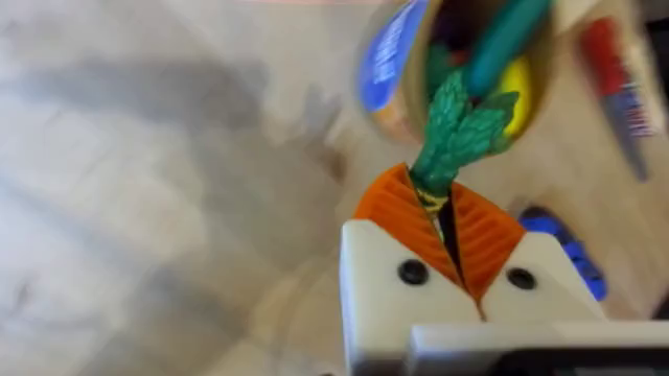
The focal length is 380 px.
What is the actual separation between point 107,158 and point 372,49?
9.46 inches

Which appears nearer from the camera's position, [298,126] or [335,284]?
[298,126]

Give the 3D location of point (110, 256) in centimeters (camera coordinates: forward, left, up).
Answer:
(28.2, 16.4, -4.8)

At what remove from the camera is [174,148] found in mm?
294

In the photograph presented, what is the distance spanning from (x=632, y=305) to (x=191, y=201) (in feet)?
2.27

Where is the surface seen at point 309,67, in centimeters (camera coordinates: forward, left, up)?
(33.3, 1.9, 10.9)

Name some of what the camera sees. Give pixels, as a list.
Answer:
- vegetable (455, 137)

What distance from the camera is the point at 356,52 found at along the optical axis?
350mm

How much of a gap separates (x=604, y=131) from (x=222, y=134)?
0.52m

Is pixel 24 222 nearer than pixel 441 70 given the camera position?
Yes

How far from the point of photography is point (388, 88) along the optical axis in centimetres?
31.0

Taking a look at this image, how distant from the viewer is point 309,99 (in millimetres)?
337

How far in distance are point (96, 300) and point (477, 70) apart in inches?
13.28

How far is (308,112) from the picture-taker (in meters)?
0.34

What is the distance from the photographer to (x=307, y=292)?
1.166 feet

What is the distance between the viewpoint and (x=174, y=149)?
0.29 meters

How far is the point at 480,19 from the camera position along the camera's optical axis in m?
0.32

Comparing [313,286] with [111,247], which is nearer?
[111,247]
